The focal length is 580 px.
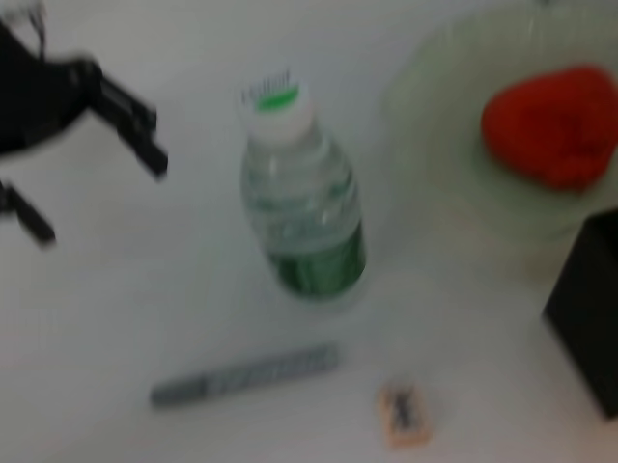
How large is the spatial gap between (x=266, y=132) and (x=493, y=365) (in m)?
0.20

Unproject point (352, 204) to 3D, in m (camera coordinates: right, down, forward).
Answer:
(0.019, -0.015, 0.302)

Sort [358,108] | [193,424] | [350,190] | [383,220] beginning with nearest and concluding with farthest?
[350,190] → [193,424] → [383,220] → [358,108]

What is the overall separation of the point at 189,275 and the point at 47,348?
10.2cm

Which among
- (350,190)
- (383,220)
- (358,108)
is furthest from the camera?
(358,108)

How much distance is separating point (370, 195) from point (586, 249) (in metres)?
0.18

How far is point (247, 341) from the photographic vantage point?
1.229 ft

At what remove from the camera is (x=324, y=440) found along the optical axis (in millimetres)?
334

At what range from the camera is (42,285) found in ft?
1.38

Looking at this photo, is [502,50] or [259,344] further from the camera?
[502,50]

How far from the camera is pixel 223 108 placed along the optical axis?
0.51 metres

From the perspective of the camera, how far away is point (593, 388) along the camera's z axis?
0.32 metres

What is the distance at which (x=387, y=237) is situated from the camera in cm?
40.7

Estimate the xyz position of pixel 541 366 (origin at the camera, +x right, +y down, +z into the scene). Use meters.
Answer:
(0.131, 0.077, 0.342)

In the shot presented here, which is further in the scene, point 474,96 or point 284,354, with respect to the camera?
point 474,96

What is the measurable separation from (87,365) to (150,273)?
73 millimetres

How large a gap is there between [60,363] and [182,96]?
0.25 metres

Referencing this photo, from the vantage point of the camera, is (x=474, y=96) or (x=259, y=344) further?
(x=474, y=96)

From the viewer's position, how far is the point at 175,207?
448 mm

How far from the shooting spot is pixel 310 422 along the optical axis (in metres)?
0.34

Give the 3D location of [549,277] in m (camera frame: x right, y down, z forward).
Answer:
(0.149, 0.028, 0.374)

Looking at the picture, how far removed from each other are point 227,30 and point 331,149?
0.34m

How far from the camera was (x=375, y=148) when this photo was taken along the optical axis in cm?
45.8
